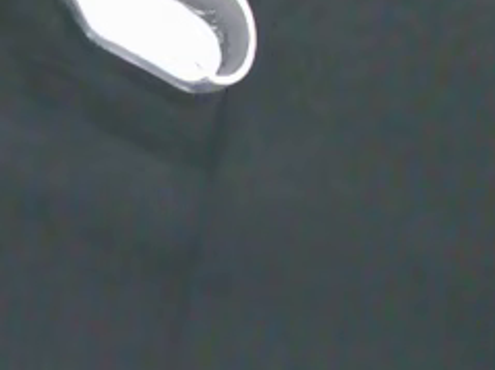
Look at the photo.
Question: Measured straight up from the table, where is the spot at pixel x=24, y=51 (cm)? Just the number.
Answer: 0.0

